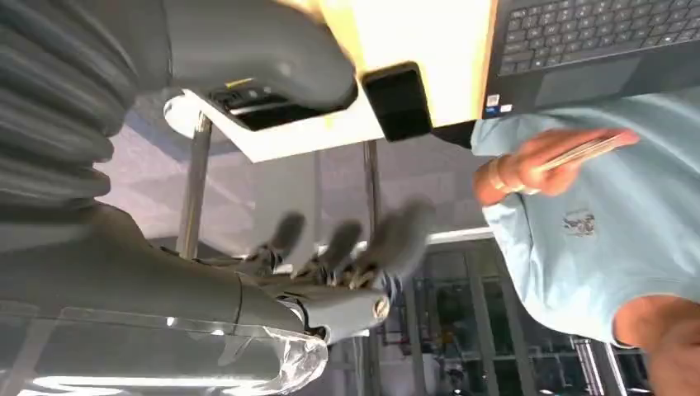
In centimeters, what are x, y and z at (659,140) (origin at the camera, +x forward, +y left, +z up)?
(56.8, -49.7, 9.7)

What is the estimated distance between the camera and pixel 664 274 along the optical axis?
0.527 m

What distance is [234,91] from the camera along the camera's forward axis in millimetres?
425

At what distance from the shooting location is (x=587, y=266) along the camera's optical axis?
59.3 cm

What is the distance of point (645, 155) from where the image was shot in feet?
1.892

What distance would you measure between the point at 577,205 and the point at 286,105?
52.2 cm

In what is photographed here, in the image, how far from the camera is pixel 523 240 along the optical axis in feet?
2.221

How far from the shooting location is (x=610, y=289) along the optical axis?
564 mm

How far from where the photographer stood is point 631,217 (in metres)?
0.569

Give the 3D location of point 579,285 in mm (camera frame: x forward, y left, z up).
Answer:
(598, -386, -143)

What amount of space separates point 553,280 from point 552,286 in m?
0.010

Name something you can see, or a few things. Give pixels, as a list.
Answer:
- laptop (594,42)

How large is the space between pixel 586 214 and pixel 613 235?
5.1 centimetres

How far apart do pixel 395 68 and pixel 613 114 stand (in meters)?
0.390

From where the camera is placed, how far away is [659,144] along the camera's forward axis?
1.872 feet
